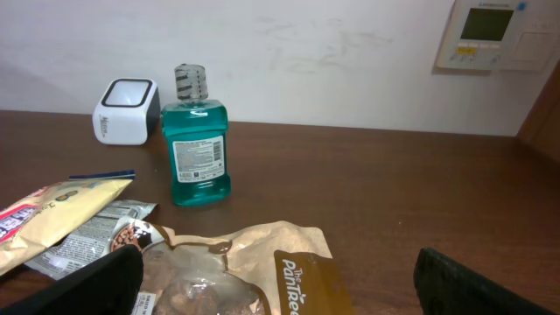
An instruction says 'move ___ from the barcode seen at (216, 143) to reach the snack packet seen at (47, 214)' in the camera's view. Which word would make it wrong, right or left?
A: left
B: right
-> B
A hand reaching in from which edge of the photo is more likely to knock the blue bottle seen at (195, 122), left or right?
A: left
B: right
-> A
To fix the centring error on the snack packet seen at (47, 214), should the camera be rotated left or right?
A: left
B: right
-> A
